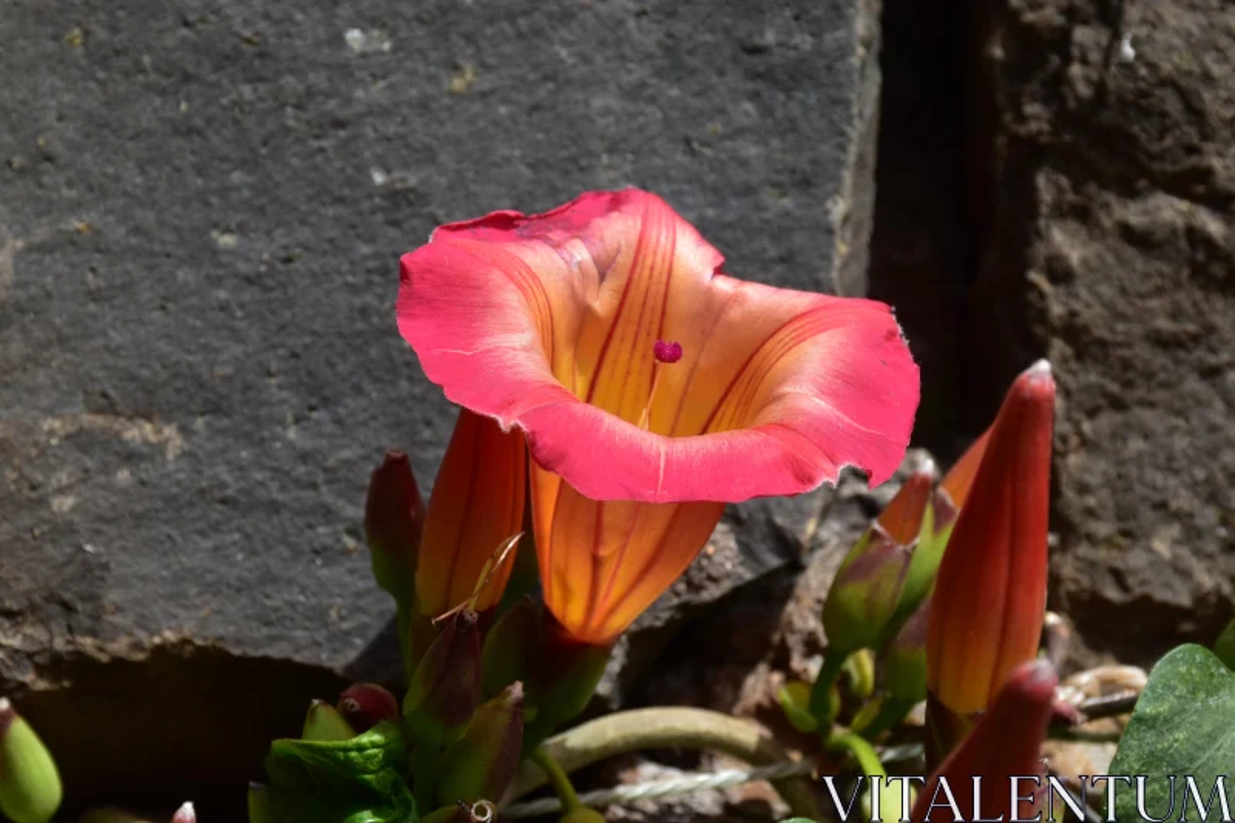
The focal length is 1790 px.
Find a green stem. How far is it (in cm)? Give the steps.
Pixel: (669, 737)
Edge pixels: (548, 740), (811, 783)
Size in pixels = √((811 − 548)² + (783 − 740)²) = 266 px
Real size ≈ 3.6 cm
Distance = focal length × real size ÷ size in pixels = 1790 × 3.6 ÷ 266 = 24.2 cm
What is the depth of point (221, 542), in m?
0.238
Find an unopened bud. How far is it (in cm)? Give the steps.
Pixel: (877, 570)
Edge pixels: (837, 649), (928, 462)
Size in pixels = √((928 − 837)² + (649 − 462)²) = 208 px
Real size ≈ 2.6 cm
Distance = focal length × real size ÷ size in pixels = 1790 × 2.6 ÷ 208 = 22.4 cm
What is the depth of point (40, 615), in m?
0.236
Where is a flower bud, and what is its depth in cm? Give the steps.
Pixel: (998, 558)
Edge pixels: (960, 715), (1044, 360)
Size in pixels = √((1044 − 960)² + (715 − 360)²) = 365 px
Real size ≈ 4.2 cm
Distance = focal length × real size ÷ size in pixels = 1790 × 4.2 ÷ 365 = 20.6 cm
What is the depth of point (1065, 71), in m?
0.268
